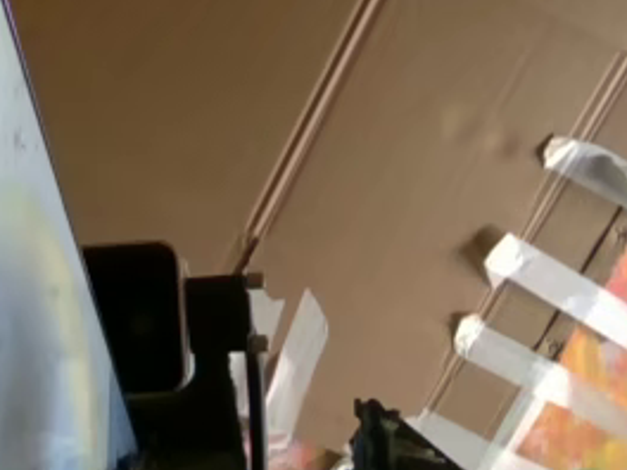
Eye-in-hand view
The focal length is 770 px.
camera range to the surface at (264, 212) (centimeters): 91.3
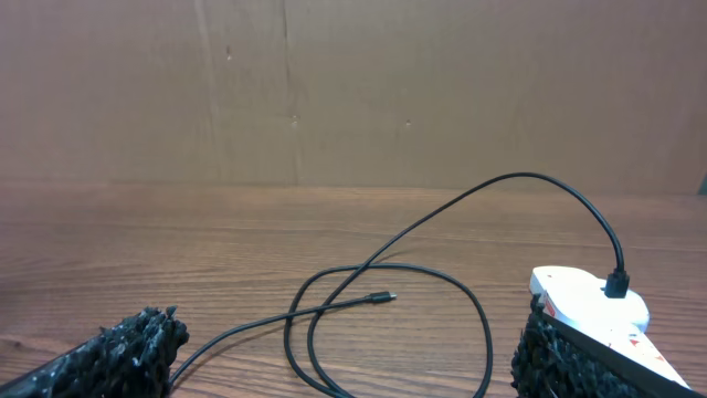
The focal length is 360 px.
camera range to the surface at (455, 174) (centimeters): 60.9
